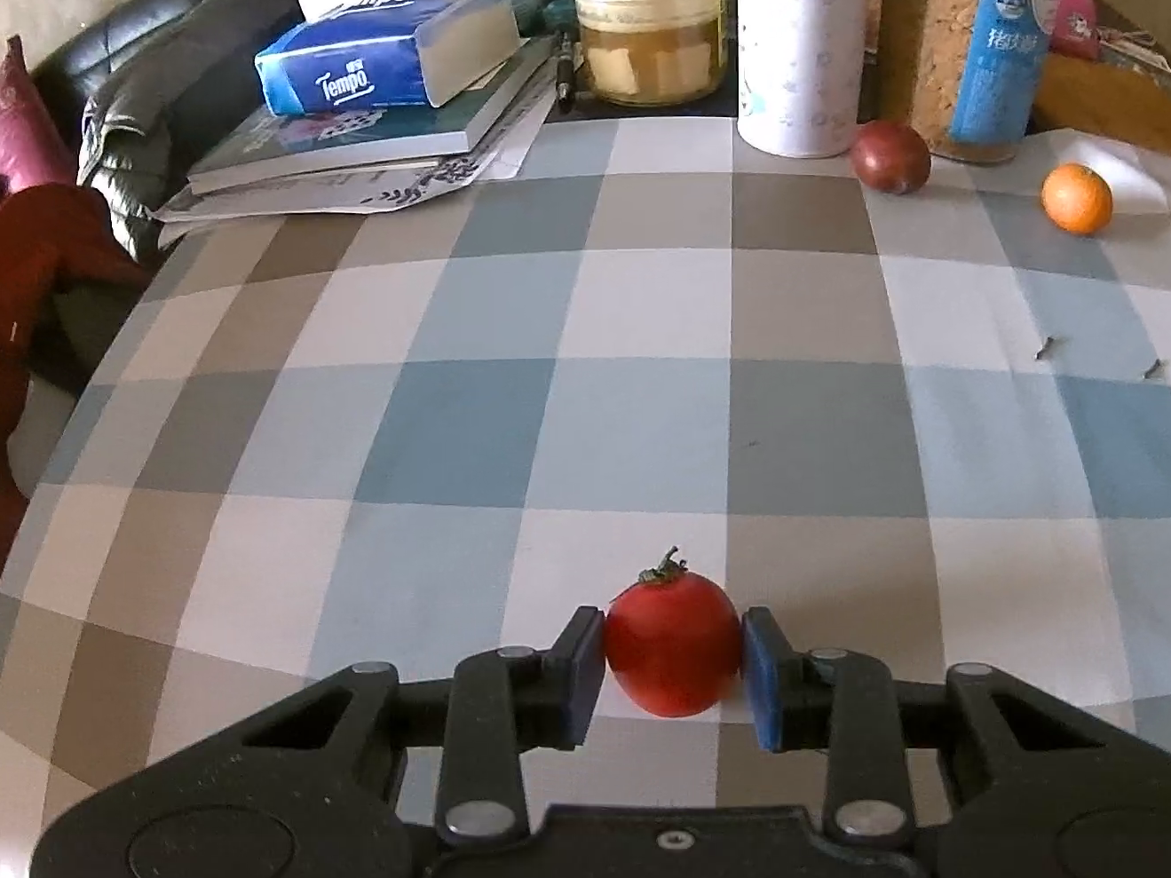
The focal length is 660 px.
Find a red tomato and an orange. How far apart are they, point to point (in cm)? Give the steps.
Red tomato: at (670, 633), depth ≈ 14.0 cm
Orange: at (1074, 192), depth ≈ 26.6 cm
Difference across the image ≈ 26.4 cm
Depth difference = 26.6 - 14.0 = 12.6 cm
Straight-line distance = sqrt(difference across the image^2 + depth difference^2) = sqrt(26.4^2 + 12.6^2) = 29.3 cm
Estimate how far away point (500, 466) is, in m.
0.220
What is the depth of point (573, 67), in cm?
38.7
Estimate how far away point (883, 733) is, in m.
0.076
